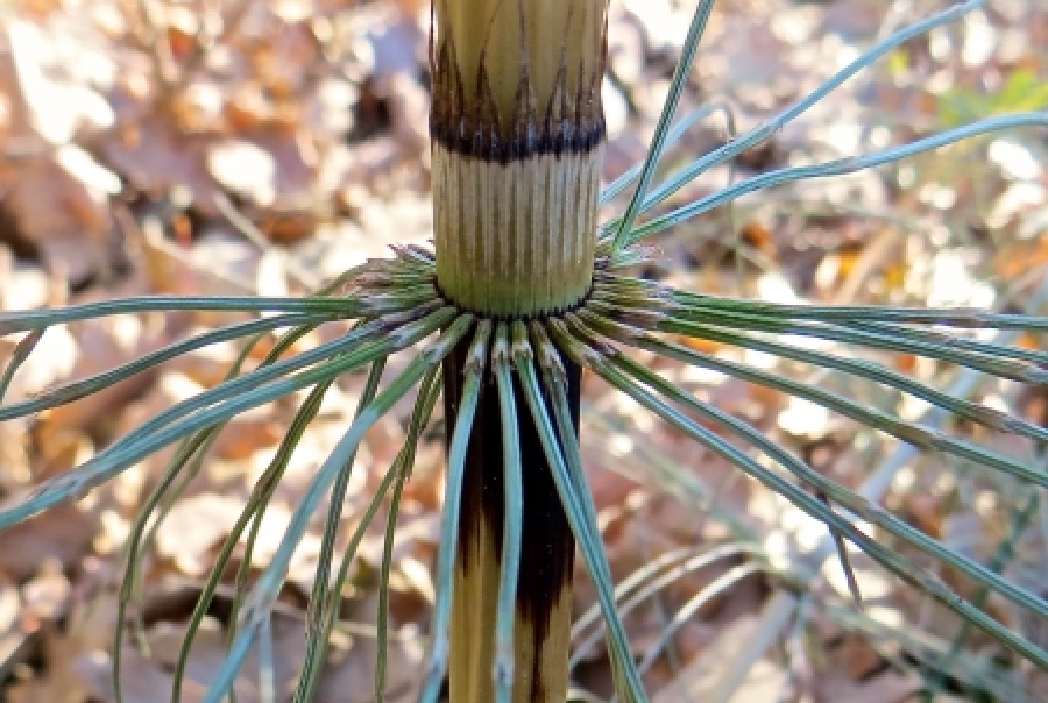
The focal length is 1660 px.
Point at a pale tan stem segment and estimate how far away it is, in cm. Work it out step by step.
Pixel: (515, 231)
Edge pixels: (438, 261), (597, 194)
Size in the image = √((597 - 438)² + (261 - 194)²) = 173 px
True size ≈ 1.3 cm
Distance from the camera = focal length · true size / size in the image = 1660 · 1.3 / 173 = 12.5 cm
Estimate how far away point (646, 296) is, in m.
0.131
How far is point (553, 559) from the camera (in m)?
0.136
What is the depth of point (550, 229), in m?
0.125
